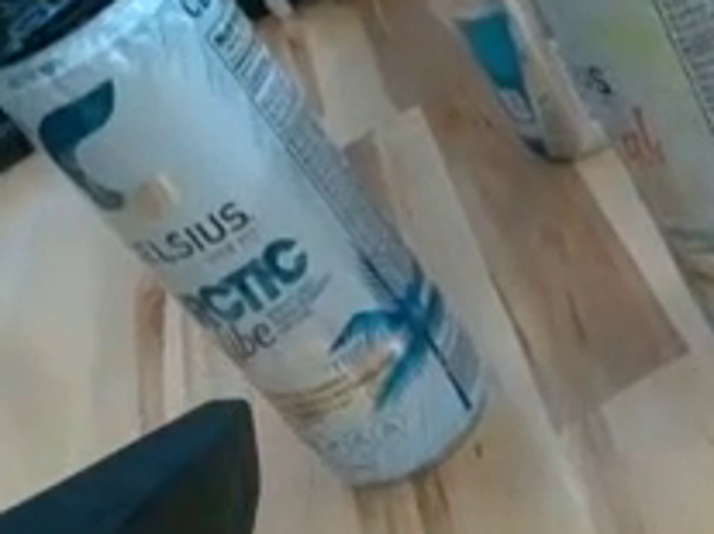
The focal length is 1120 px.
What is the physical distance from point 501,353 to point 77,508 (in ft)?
0.897

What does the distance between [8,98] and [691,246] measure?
6.08 inches

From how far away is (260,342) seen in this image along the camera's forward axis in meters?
0.288

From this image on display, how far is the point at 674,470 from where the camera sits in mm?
274

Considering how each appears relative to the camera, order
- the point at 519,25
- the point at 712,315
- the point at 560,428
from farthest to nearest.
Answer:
the point at 519,25
the point at 560,428
the point at 712,315

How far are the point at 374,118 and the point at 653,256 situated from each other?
8.30 inches

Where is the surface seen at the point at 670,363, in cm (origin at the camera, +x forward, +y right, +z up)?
(30.3, 8.8, -2.7)

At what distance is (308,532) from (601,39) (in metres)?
0.181

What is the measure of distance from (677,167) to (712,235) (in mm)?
21

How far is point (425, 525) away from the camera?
12.26 inches

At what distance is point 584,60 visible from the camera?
0.230m

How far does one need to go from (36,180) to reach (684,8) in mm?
552

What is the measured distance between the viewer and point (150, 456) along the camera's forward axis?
9.3 centimetres

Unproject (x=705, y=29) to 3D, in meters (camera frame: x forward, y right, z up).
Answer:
(0.211, 0.068, 0.047)

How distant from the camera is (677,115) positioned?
0.742ft

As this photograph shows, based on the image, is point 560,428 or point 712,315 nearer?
point 712,315

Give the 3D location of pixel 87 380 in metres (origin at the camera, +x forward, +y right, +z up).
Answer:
(0.483, -0.107, -0.047)

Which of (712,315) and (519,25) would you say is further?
(519,25)

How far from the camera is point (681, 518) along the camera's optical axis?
0.262 meters

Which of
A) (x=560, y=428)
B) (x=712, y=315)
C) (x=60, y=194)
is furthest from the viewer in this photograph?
(x=60, y=194)

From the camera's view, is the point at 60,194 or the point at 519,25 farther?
the point at 60,194

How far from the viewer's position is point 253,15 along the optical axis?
2.332ft

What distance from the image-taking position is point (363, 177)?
0.486m
